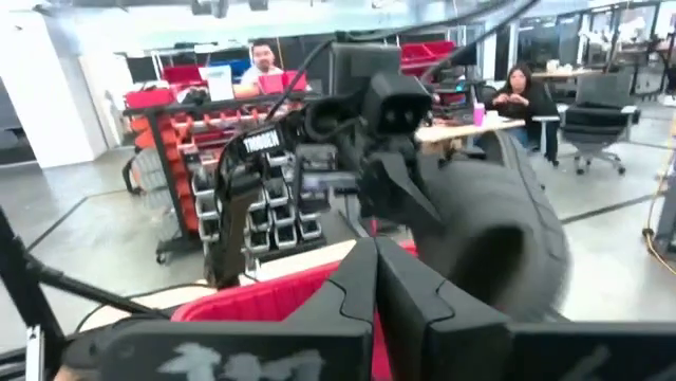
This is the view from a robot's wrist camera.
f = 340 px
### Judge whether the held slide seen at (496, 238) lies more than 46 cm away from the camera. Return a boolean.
false

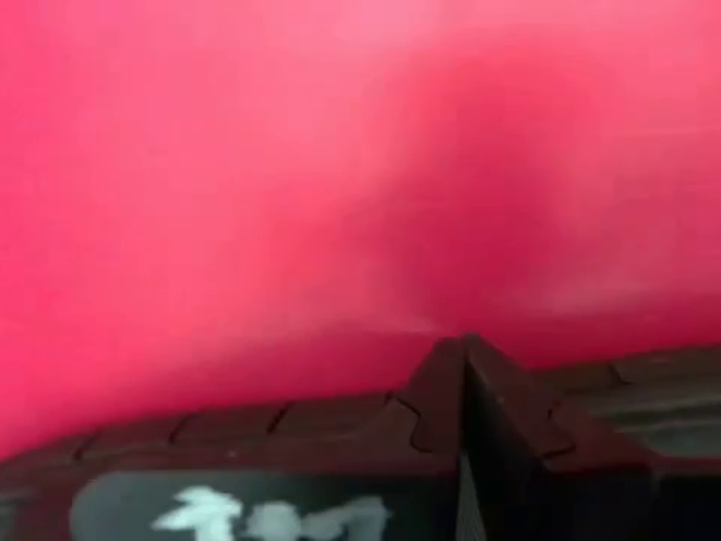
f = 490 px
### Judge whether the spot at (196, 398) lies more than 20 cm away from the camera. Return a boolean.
false

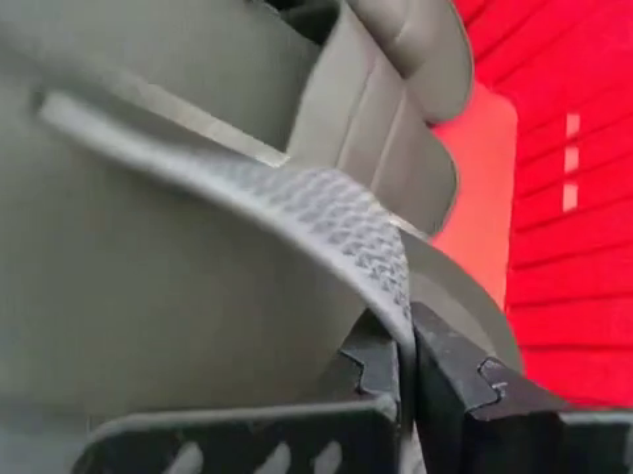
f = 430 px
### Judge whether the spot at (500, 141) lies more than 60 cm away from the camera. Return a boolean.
false

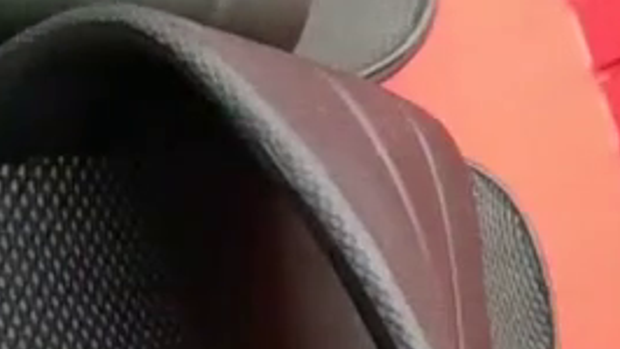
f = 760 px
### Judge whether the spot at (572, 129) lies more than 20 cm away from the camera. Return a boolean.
true

